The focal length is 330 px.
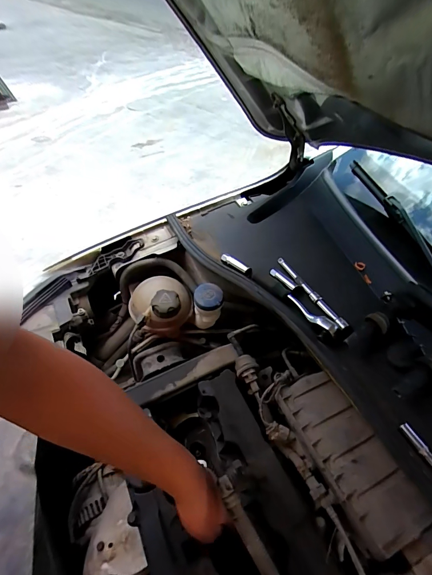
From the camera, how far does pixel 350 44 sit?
1.030 ft

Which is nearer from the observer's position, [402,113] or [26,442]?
[402,113]

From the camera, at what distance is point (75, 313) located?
691mm

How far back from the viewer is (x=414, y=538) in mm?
366

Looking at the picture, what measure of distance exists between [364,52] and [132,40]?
148.9 cm

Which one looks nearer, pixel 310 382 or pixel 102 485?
pixel 310 382

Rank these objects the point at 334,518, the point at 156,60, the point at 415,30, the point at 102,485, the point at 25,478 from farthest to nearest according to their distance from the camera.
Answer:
the point at 156,60 → the point at 102,485 → the point at 25,478 → the point at 334,518 → the point at 415,30

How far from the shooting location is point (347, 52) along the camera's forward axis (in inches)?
12.70

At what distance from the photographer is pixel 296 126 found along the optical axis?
656 mm

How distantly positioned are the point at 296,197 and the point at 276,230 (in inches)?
5.01

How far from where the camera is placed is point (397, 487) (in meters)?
0.41

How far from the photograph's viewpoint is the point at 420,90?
0.961ft

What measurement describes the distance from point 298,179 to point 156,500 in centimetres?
66.8

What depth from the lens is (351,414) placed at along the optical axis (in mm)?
474

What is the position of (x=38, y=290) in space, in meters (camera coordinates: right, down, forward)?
(-0.361, 0.007, 0.690)

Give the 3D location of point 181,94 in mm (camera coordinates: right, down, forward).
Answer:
(-192, -1102, 1928)

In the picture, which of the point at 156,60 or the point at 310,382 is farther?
the point at 156,60

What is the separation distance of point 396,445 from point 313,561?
0.18 metres

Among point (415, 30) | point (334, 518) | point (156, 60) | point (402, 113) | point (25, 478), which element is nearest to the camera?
point (415, 30)

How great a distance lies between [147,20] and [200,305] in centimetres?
124.2

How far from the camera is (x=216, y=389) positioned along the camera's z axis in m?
0.54

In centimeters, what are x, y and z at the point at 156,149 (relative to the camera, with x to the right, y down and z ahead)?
(-33.8, -80.3, 195.8)

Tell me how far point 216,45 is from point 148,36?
48.50 inches
